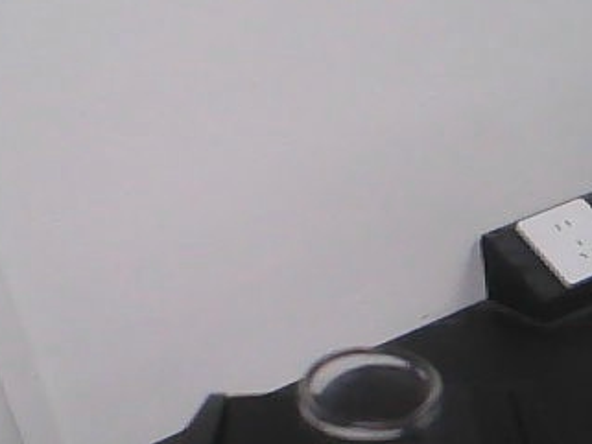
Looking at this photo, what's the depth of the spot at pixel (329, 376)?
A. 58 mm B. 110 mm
B

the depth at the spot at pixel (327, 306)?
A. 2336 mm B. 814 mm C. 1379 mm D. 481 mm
B

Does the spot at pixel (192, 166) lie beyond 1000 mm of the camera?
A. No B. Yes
A

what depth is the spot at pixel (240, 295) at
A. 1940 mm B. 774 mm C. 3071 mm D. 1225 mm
B

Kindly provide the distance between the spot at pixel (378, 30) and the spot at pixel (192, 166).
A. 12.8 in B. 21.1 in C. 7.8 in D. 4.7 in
C

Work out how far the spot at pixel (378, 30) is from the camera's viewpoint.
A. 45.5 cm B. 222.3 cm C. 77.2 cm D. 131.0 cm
C

